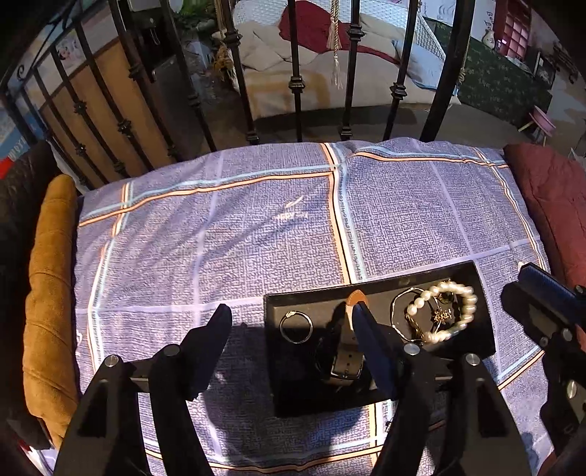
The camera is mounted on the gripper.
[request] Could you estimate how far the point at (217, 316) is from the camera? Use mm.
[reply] It's about 107 millimeters away.
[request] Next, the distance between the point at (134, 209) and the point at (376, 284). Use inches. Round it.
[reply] Around 12 inches.
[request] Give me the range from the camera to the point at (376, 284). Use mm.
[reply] It's about 171 millimeters away.
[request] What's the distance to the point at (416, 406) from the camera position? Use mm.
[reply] 46 millimeters or so.
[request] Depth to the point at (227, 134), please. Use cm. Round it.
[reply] The depth is 111 centimeters.
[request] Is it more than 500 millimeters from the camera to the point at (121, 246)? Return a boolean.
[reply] false
